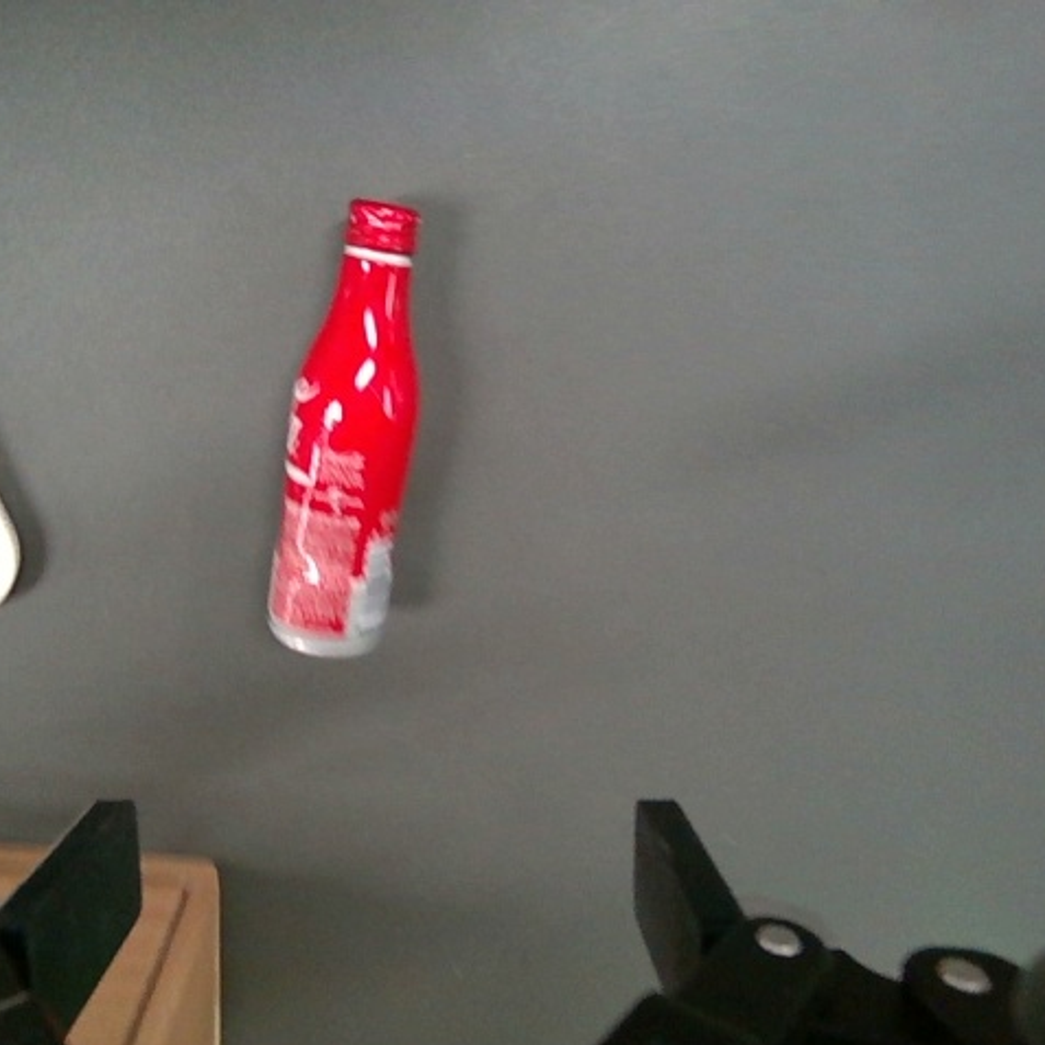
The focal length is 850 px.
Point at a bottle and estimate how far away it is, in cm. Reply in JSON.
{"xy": [349, 434], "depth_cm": 33.2}
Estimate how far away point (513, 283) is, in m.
0.36
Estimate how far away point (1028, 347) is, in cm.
36.9
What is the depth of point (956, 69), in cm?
33.0
